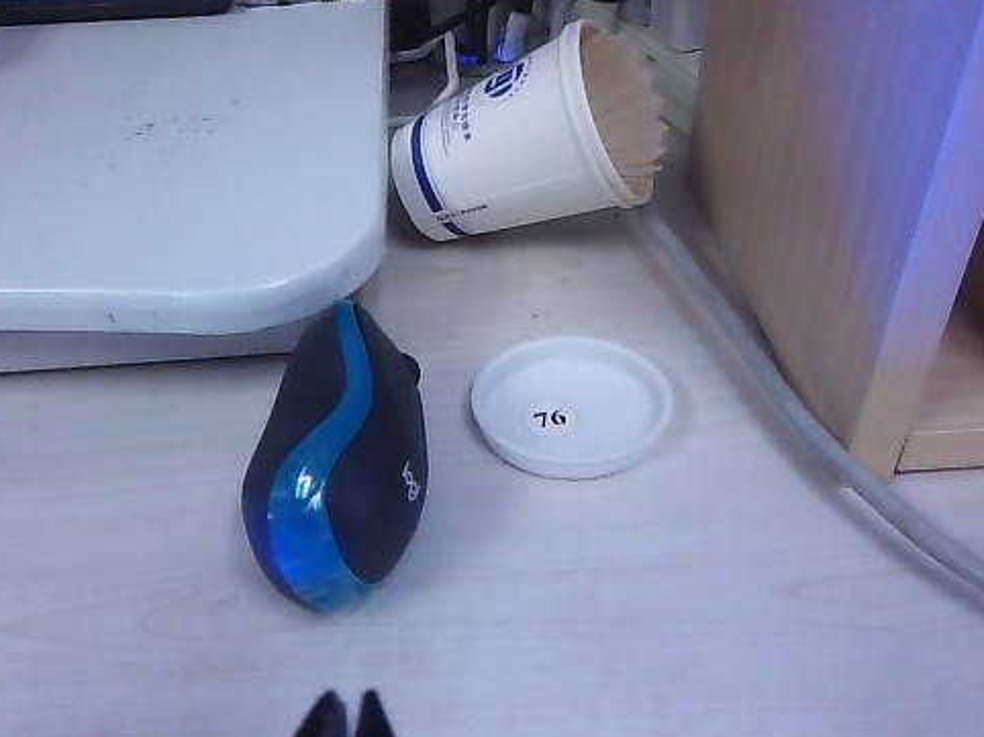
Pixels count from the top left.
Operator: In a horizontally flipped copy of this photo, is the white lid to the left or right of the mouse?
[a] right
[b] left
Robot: [b] left
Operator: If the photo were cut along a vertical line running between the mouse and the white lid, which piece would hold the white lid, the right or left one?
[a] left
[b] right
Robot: [b] right
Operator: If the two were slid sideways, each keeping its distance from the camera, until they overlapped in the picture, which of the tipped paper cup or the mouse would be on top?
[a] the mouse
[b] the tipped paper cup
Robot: [a] the mouse
